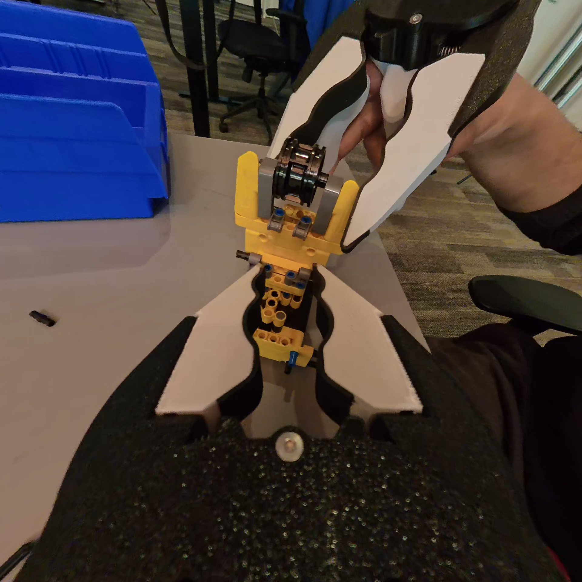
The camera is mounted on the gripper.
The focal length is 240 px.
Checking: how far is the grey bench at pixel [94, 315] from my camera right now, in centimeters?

18.1 cm

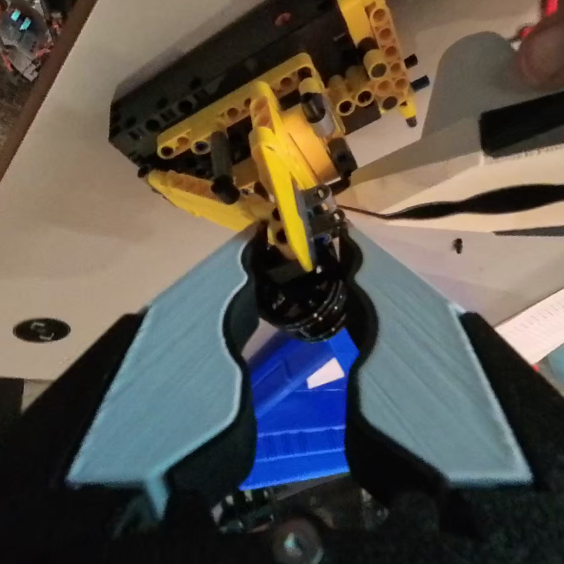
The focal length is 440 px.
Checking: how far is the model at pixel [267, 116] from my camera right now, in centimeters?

14.8 cm

